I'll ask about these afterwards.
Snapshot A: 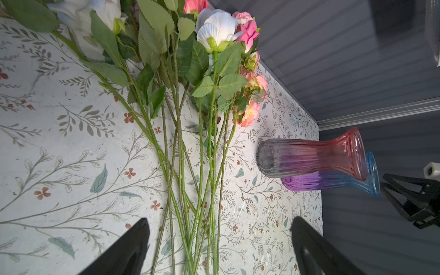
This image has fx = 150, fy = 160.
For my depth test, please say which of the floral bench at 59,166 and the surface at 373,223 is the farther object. The surface at 373,223
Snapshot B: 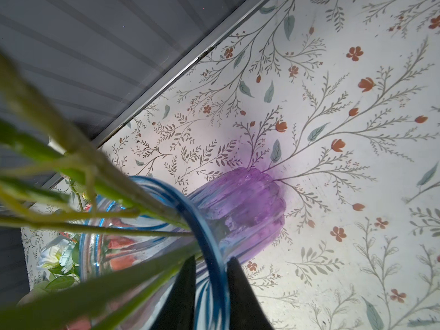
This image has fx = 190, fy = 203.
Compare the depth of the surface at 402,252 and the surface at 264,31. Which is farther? The surface at 264,31
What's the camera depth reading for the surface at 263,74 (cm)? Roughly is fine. ~29 cm
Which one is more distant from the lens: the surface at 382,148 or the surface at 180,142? The surface at 180,142
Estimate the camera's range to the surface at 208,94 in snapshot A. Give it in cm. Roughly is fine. ~29 cm
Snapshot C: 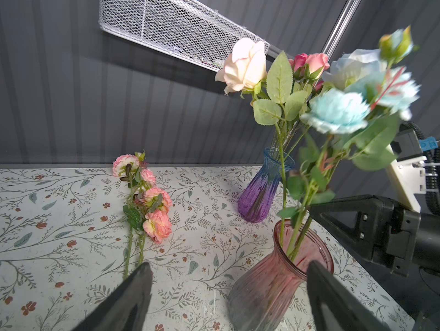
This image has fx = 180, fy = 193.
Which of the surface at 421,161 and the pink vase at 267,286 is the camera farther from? The pink vase at 267,286
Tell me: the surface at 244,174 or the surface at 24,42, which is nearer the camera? The surface at 24,42
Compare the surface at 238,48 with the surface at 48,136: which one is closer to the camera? The surface at 238,48
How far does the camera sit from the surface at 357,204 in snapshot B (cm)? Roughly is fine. ~24 cm
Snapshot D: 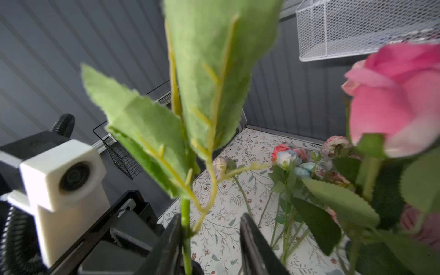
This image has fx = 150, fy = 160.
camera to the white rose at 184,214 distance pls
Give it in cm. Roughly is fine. ~8 cm
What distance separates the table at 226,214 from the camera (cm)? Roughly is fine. ~56 cm
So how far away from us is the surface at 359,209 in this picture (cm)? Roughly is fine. ~11 cm
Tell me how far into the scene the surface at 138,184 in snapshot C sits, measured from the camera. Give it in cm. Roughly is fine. ~52 cm
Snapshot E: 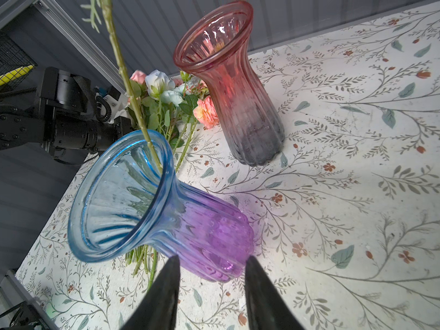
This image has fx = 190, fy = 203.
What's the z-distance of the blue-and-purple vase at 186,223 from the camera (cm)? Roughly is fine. ~17 cm
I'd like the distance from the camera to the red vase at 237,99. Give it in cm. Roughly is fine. ~24 cm
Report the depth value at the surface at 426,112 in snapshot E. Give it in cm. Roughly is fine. ~28 cm
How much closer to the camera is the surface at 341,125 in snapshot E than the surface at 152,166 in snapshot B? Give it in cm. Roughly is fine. 6 cm
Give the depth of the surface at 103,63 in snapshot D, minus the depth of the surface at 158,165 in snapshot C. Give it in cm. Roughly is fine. -17 cm
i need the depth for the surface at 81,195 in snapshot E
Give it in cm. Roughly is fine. ~16 cm
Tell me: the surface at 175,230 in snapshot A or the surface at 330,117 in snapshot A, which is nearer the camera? The surface at 175,230 in snapshot A
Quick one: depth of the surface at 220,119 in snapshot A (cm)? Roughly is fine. ~33 cm
